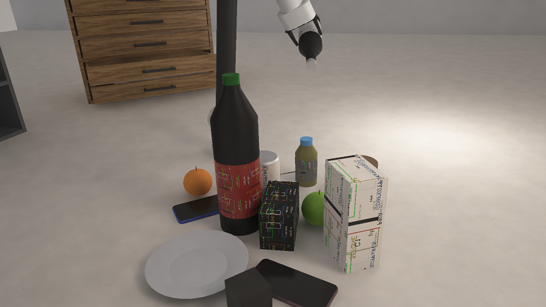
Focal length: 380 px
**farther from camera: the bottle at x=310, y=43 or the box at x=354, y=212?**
The bottle

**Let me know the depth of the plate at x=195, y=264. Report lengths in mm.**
About 673 mm

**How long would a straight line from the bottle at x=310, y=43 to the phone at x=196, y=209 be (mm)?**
About 645 mm

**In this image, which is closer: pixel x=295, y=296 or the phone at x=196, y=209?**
Pixel x=295, y=296

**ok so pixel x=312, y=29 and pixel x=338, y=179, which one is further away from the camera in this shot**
Pixel x=312, y=29

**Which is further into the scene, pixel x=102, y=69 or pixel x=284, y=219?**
Pixel x=102, y=69

